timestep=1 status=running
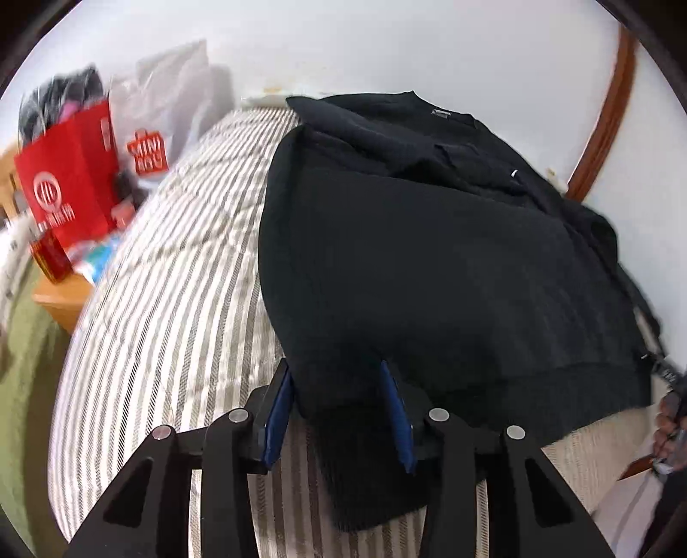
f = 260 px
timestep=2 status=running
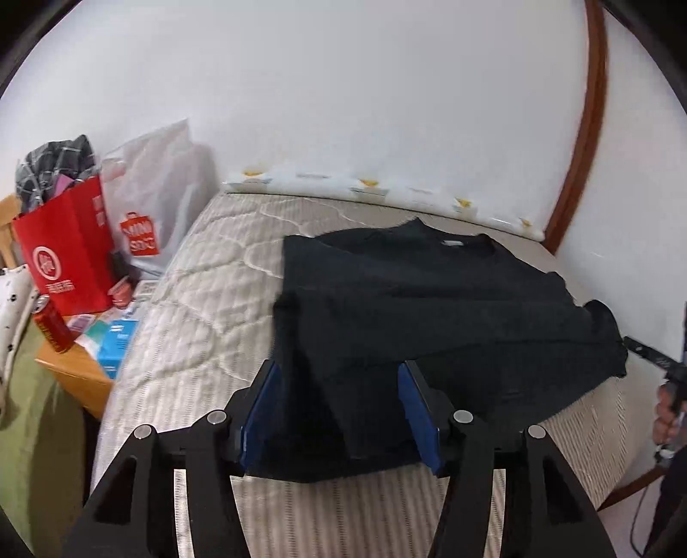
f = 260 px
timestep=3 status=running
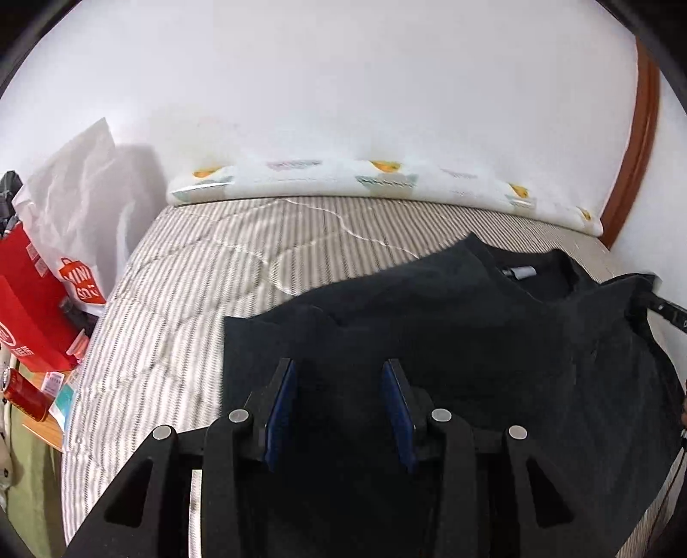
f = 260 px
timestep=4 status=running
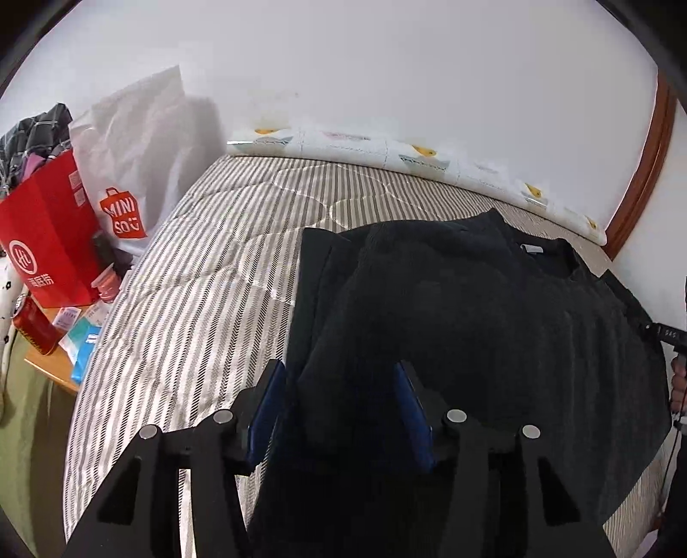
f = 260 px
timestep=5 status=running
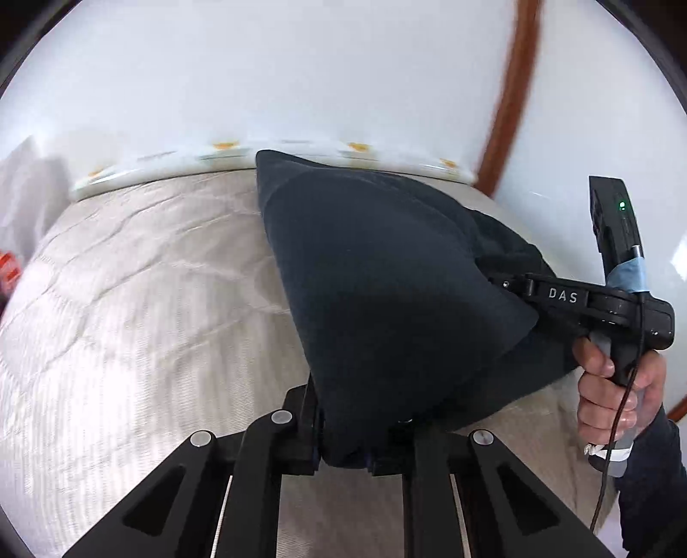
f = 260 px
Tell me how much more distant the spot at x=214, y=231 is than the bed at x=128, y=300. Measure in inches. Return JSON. {"answer_in": 3.3}
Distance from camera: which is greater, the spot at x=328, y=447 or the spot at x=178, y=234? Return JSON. {"answer": "spot at x=178, y=234"}
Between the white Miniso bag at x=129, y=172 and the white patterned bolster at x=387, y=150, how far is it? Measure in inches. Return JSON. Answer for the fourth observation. {"answer_in": 15.3}
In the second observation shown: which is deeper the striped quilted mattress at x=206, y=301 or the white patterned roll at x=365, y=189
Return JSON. {"answer": "white patterned roll"}
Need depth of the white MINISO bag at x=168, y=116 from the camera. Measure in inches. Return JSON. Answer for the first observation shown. {"answer_in": 12.2}
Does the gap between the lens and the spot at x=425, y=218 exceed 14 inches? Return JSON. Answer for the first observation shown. {"answer": false}
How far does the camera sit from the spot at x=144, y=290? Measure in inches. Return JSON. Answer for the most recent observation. {"answer_in": 7.1}
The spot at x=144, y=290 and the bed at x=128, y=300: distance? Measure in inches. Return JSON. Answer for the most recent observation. {"answer_in": 0.7}
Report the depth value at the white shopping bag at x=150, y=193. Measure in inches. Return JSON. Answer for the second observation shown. {"answer_in": 14.6}
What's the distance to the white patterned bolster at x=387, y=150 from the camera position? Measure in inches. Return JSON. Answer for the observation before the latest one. {"answer_in": 13.9}
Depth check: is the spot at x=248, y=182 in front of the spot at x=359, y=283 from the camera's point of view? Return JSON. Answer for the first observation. {"answer": false}
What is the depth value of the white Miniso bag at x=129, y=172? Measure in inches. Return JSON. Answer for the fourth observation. {"answer_in": 10.2}
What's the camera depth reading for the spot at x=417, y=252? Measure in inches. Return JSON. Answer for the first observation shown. {"answer_in": 6.5}
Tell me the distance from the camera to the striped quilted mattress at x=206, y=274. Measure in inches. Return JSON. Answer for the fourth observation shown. {"answer_in": 7.8}
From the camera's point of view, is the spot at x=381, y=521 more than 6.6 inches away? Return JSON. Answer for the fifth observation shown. {"answer": false}
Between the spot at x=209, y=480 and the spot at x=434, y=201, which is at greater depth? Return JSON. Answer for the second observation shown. {"answer": "spot at x=434, y=201"}
